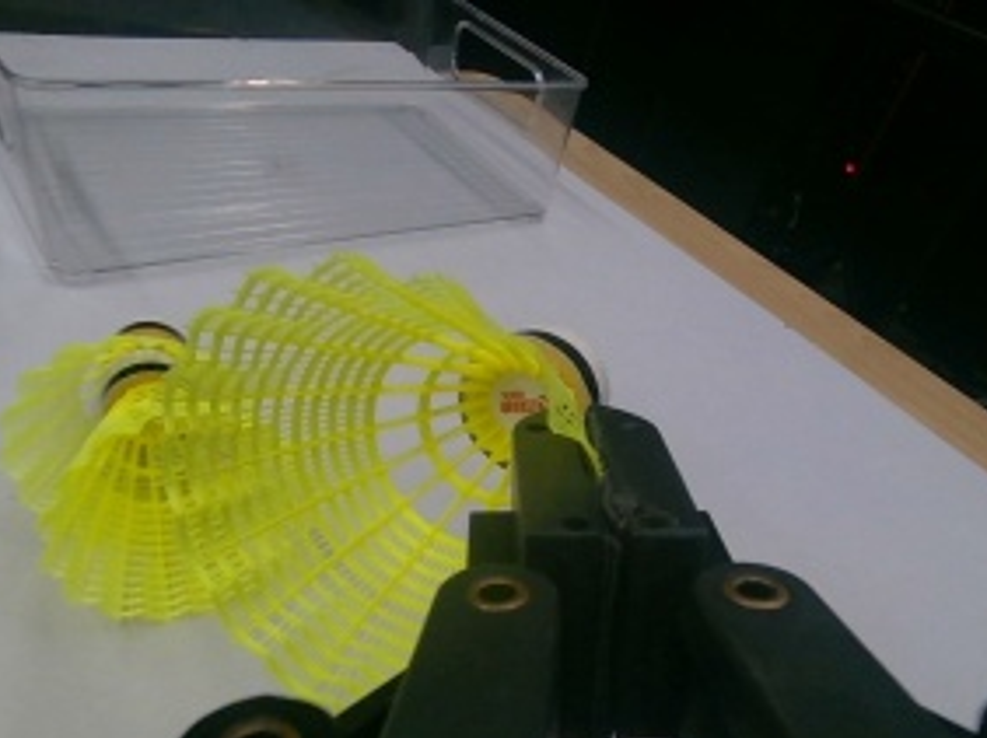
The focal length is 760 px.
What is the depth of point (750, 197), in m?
1.521
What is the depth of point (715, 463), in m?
0.309
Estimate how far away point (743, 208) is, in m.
1.538
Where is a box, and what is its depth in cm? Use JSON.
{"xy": [222, 131], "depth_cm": 41.6}
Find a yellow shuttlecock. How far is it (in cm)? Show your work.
Pixel: (78, 421)
Endpoints: (82, 344), (131, 616)
Size in the image = √((131 - 82)² + (616 - 344)²) = 276 px
Actual size ≈ 7.7 cm
Depth = focal length × actual size / size in the image = 760 × 7.7 / 276 = 21.2 cm
